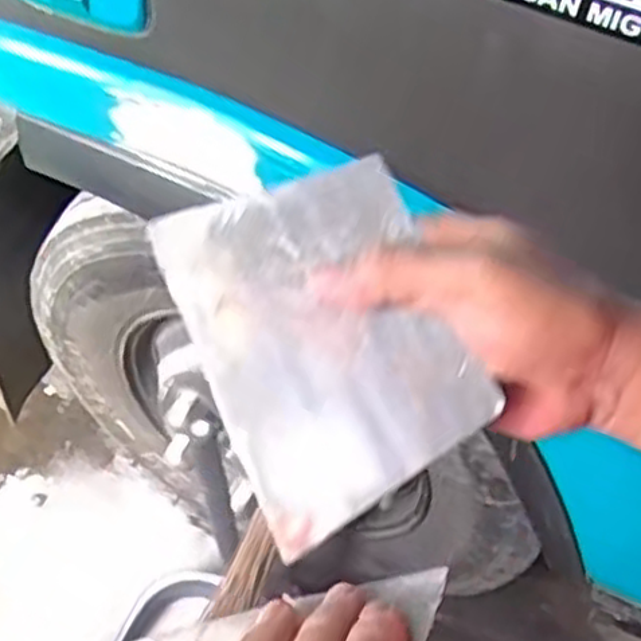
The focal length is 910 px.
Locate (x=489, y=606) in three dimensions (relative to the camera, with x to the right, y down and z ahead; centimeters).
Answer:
(28.1, 47.4, 149.8)

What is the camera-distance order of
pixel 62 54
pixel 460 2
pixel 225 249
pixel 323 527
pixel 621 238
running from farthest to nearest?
1. pixel 62 54
2. pixel 621 238
3. pixel 460 2
4. pixel 225 249
5. pixel 323 527

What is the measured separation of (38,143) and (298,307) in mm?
621

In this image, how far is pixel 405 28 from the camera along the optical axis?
2.007 feet

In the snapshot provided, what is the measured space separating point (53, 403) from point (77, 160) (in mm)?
1043

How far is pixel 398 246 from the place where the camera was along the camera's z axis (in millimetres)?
350

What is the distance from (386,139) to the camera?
27.73 inches

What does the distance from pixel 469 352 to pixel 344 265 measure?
2.27 inches

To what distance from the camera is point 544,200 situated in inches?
25.96

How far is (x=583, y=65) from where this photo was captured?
558 millimetres

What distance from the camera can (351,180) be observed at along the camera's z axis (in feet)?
1.20

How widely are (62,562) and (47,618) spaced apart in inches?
3.91

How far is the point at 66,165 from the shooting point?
0.90 meters

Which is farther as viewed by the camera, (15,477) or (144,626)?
(15,477)

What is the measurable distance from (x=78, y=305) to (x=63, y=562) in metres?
0.53

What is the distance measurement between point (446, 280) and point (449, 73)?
0.33m

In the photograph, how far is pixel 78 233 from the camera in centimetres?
115.1

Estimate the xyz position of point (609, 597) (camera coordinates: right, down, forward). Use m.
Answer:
(0.323, 0.310, 1.010)

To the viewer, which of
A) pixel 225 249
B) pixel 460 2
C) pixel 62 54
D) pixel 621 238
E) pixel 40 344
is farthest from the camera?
pixel 40 344

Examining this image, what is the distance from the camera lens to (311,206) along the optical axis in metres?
0.37

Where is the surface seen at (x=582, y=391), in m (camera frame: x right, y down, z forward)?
(0.100, 0.027, 0.345)

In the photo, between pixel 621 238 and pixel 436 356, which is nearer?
pixel 436 356

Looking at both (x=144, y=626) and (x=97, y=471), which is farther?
(x=97, y=471)
